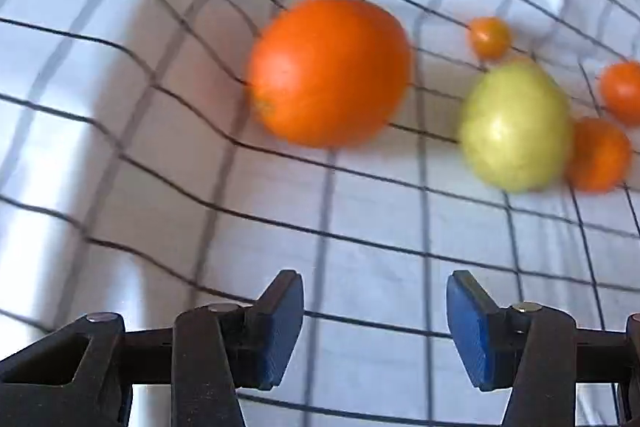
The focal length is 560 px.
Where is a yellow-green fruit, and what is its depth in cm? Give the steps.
Pixel: (516, 117)
Edge pixels: (505, 64), (524, 190)
Apparent size = √((524 - 505)² + (190 - 64)²) = 127 px
Real size ≈ 6.3 cm
Distance = focal length × real size / apparent size = 560 × 6.3 / 127 = 27.8 cm
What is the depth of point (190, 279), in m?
0.199
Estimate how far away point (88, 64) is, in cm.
20.4
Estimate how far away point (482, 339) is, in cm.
10.3
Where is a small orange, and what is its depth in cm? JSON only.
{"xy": [601, 153], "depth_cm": 29.3}
